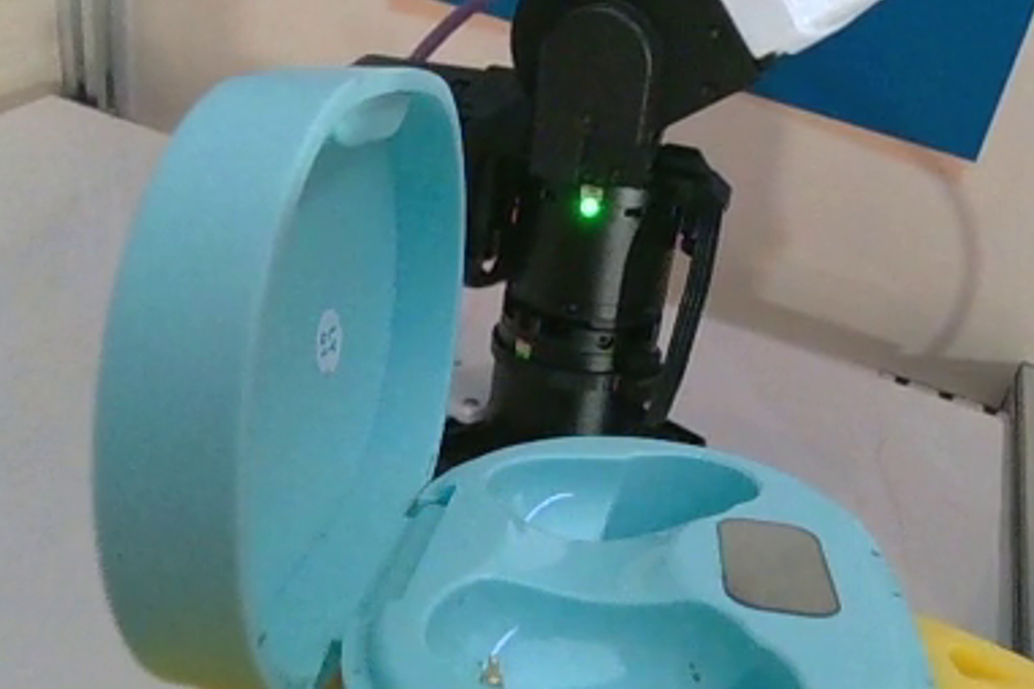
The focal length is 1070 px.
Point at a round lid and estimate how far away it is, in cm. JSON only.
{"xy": [337, 294], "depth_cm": 9.1}
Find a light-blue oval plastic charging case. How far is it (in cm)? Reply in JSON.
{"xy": [633, 660], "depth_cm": 7.7}
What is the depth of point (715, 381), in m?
0.635
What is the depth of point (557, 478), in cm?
10.0
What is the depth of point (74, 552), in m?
0.433
